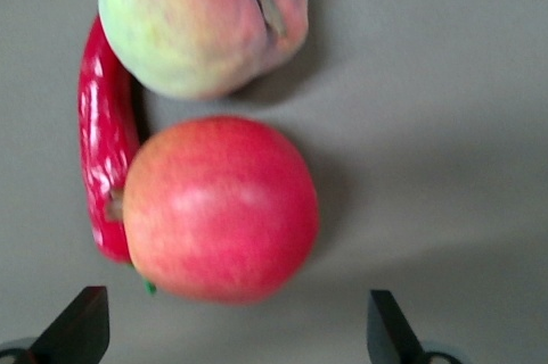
**Question:** Put a dot at the midpoint of the red chili at (104,148) and the red apple at (221,208): is the red chili at (104,148) to the dot's right or left?
**Answer:** Left.

**Question:** If you stood beside the camera facing the same way as the lens, which side is the red chili at (104,148) on, right or left?
**Answer:** Left.

**Question:** If the photo is revealed on screen with a downward wipe, which of the red chili at (104,148) or the red apple at (221,208) shows up first?
**Answer:** The red chili.

